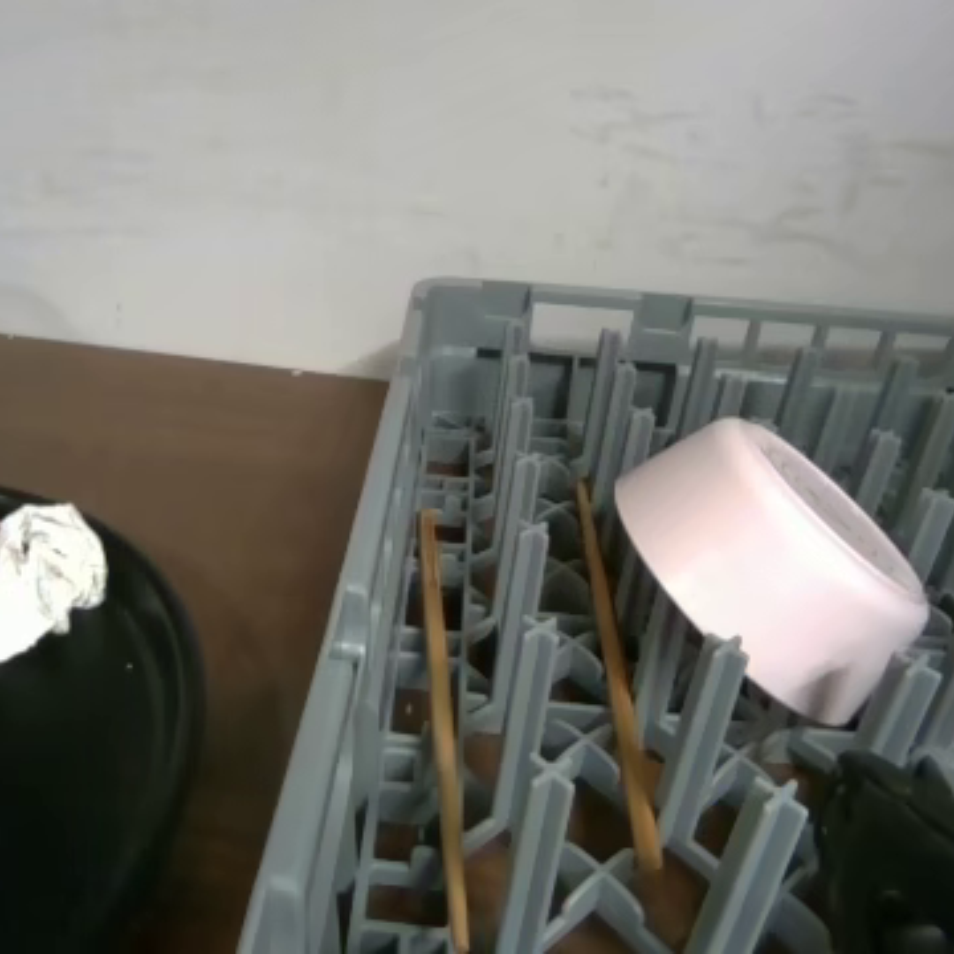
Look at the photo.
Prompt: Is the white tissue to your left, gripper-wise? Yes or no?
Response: Yes.

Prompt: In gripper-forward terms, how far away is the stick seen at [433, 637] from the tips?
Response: Still 9.0 inches.

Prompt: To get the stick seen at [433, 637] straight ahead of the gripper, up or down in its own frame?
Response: The gripper should go down.

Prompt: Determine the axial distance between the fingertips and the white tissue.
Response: Estimated 9.8 inches.

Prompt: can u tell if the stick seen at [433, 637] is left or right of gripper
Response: I'd say right.

